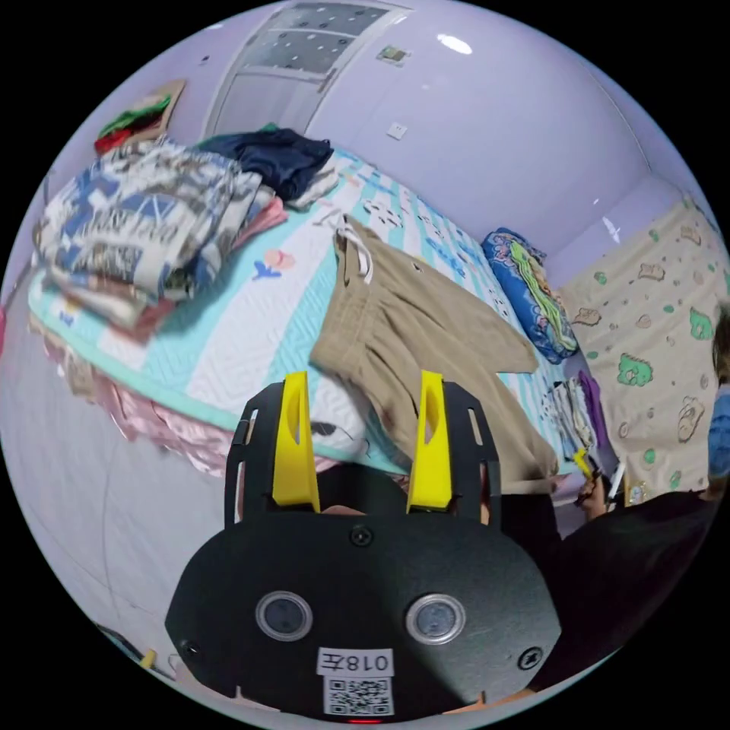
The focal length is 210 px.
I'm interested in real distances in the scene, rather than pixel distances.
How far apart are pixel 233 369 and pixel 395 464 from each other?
0.260 m

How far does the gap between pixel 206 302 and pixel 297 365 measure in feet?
0.480

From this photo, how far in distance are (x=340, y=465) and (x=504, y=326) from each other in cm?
85.6

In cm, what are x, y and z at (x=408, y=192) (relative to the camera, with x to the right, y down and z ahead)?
(28.5, -122.3, 114.5)

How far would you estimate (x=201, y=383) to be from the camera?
0.196m

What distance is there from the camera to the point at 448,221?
1308 millimetres

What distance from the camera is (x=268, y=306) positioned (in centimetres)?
26.4

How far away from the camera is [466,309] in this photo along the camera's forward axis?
622 mm

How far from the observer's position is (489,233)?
1393 millimetres

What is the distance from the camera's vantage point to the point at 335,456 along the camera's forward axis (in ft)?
0.887

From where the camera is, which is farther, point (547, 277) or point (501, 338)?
point (547, 277)

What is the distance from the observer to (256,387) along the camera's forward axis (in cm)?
22.7

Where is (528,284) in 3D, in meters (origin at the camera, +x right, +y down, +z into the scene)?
(1.062, -0.576, 1.101)

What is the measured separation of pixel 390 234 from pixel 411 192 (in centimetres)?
102.7

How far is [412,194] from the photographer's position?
117.2 centimetres

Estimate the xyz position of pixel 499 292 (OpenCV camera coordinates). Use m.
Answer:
(0.827, -0.492, 1.126)

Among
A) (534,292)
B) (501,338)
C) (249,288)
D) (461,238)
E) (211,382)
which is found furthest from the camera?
(461,238)

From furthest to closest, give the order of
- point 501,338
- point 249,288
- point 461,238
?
point 461,238, point 501,338, point 249,288

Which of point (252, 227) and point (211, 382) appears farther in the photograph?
point (252, 227)

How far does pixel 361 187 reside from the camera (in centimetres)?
73.3

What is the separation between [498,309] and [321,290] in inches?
36.38

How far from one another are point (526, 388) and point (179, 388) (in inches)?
39.13
